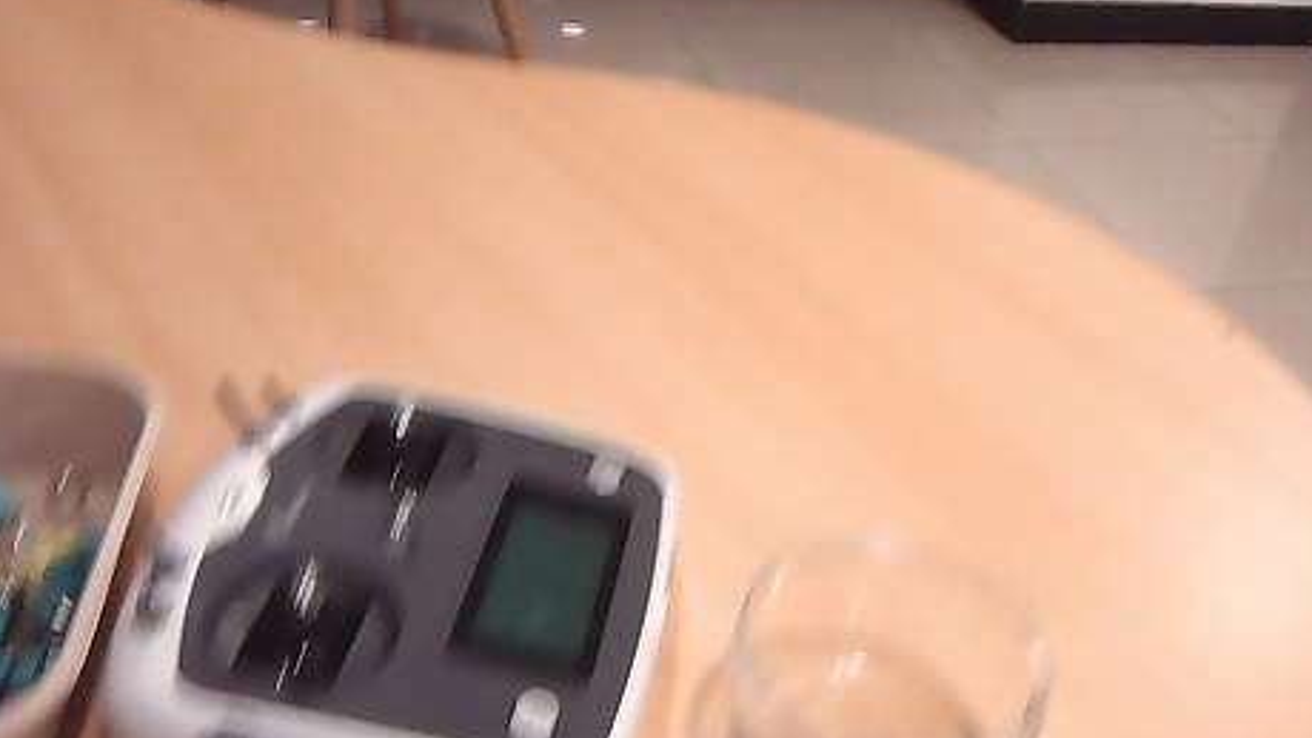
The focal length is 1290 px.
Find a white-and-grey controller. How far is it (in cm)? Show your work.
Location: (400, 602)
Opposite edges: (144, 573), (649, 670)
Span in the image = sqrt((649 - 144)^2 + (670 - 573)^2) = 514 px
Physical span: about 14.7 cm
Distance from the camera = focal length * physical span / span in the image = 1290 * 14.7 / 514 = 36.9 cm
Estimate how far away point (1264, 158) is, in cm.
275.4
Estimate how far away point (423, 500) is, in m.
0.423
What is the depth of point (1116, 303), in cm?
70.5
